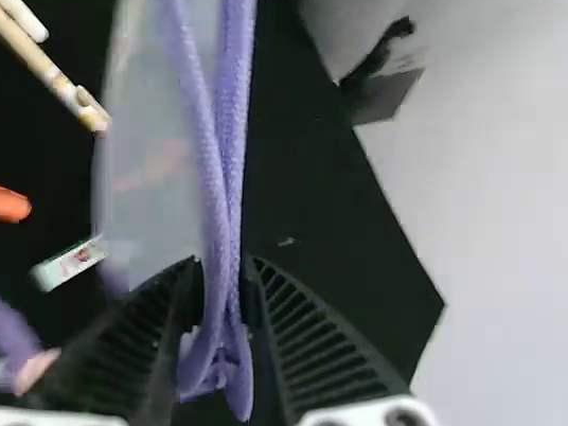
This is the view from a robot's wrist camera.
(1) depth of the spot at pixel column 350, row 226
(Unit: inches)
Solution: 22.6 inches
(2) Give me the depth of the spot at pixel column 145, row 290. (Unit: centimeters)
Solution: 11.4 centimeters
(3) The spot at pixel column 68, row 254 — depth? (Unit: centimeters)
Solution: 32.2 centimeters
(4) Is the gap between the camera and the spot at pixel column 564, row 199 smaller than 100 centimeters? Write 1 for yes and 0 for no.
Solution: 1
